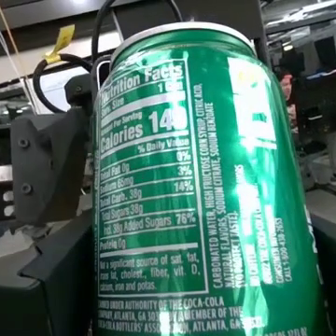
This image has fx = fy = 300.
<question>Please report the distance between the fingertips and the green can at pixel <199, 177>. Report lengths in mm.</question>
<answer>39</answer>
